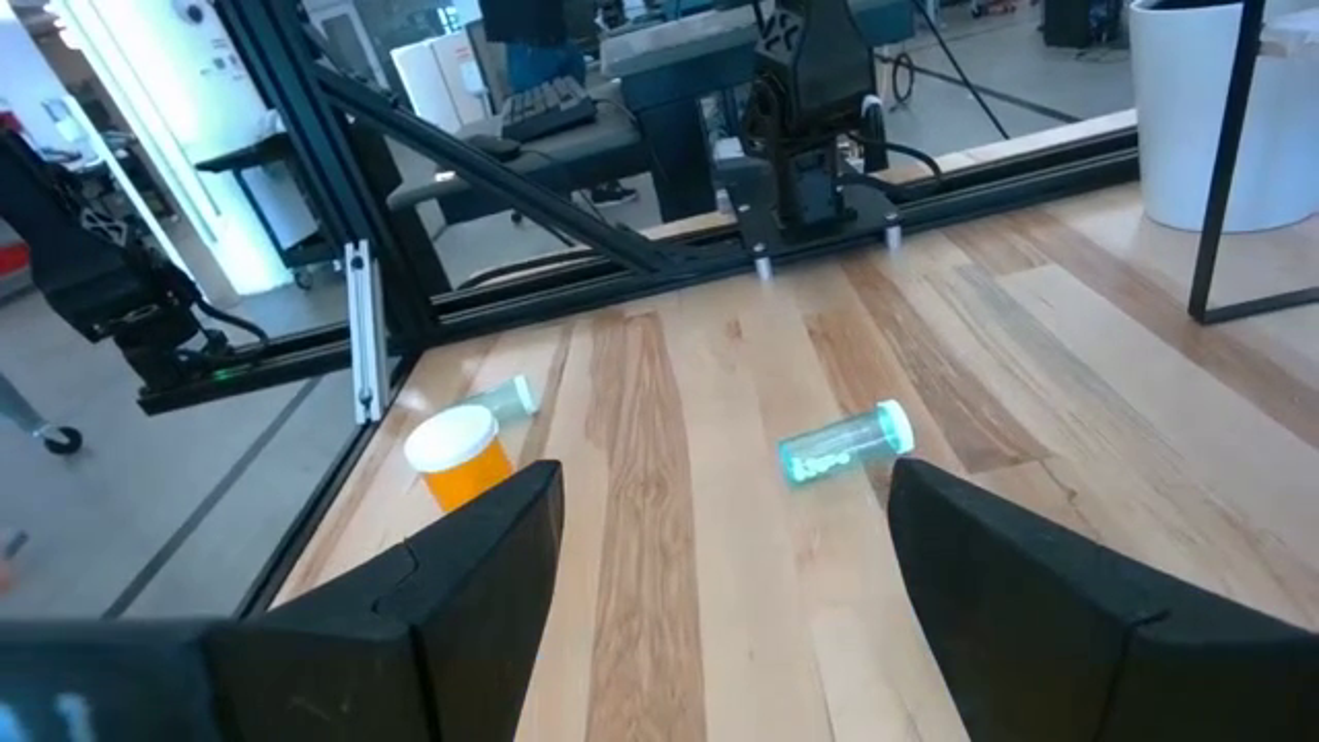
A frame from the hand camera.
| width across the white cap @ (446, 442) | 4.4 cm. |
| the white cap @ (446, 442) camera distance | 32.3 cm. |
